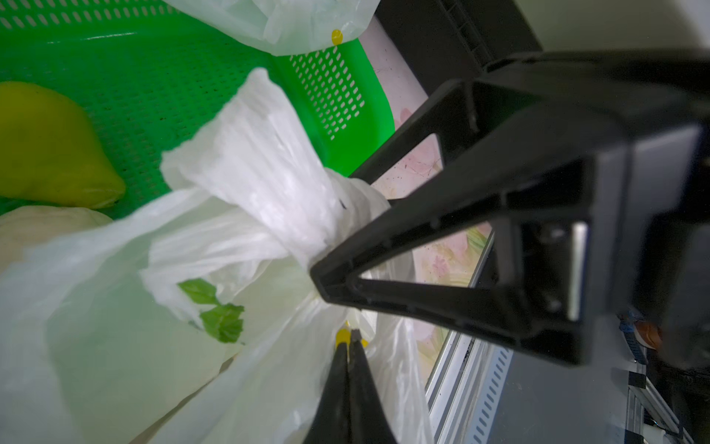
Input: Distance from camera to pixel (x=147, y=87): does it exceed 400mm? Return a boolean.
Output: false
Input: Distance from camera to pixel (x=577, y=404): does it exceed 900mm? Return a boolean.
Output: false
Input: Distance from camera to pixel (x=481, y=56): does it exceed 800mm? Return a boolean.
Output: false
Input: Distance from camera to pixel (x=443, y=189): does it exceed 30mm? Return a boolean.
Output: true
